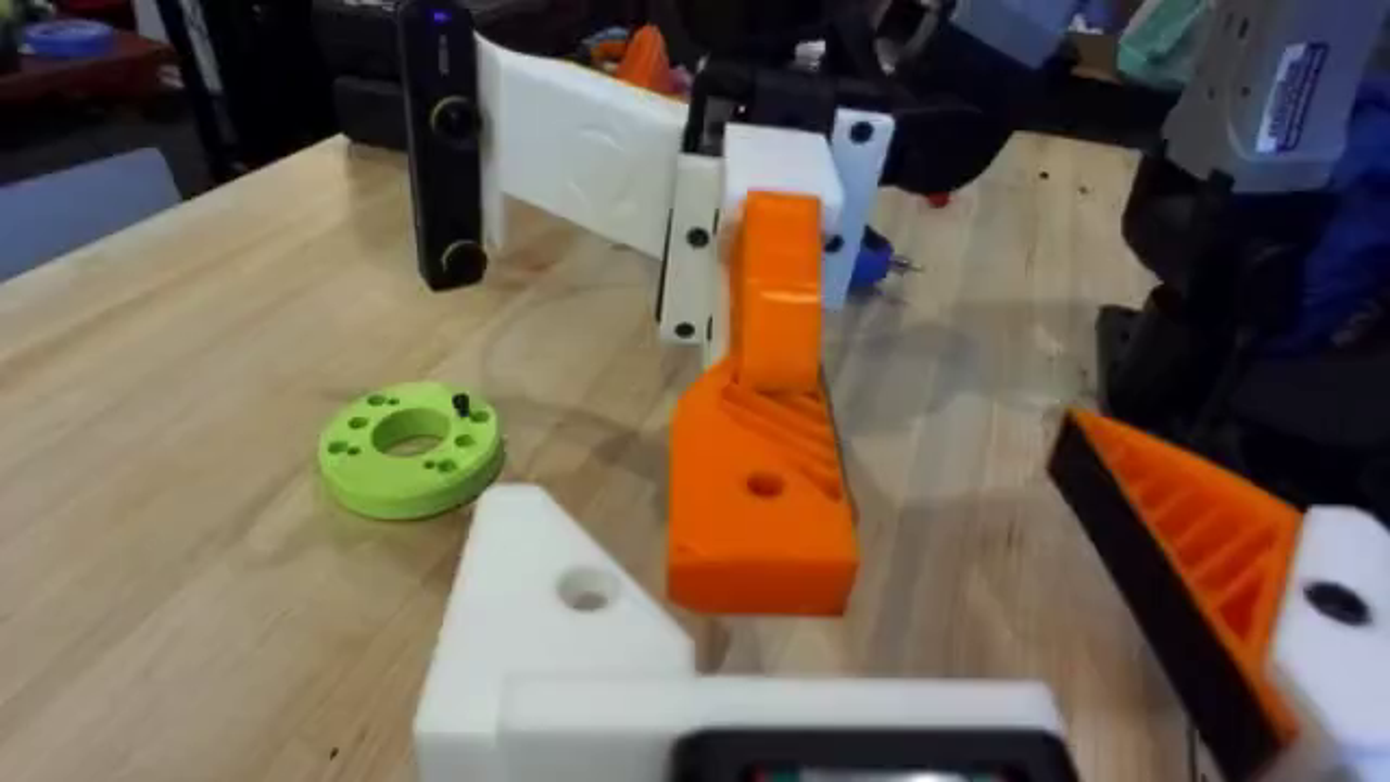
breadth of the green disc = 85 millimeters.
